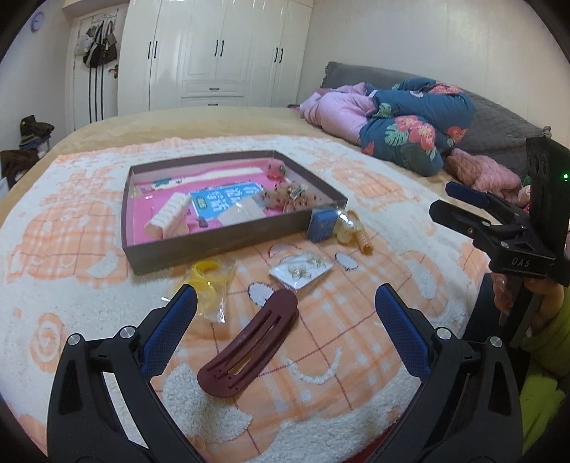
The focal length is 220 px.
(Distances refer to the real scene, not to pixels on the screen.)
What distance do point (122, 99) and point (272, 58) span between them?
191.7 centimetres

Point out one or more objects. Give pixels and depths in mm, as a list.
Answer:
- shallow box [228,228]: 222 mm

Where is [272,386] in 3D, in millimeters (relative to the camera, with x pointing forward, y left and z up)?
(127, 9, -114)

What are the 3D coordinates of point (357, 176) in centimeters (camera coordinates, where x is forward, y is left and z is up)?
(50.7, -17.8, 12.3)

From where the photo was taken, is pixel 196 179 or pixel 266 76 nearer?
pixel 196 179

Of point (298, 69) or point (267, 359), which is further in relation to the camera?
point (298, 69)

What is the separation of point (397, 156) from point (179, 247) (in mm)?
775

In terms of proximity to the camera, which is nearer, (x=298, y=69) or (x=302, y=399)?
(x=302, y=399)

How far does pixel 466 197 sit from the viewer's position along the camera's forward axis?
0.188 metres

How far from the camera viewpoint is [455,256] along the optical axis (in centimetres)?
28.5

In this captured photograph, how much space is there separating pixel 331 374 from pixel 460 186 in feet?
0.775

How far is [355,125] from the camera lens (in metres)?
0.831

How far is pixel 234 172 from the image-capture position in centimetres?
41.1

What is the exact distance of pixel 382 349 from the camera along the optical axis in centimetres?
15.7

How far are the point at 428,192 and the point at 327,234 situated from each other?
1.428ft

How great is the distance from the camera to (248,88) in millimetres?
2356

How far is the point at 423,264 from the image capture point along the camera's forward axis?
26.4 cm

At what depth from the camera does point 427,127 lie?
597 millimetres
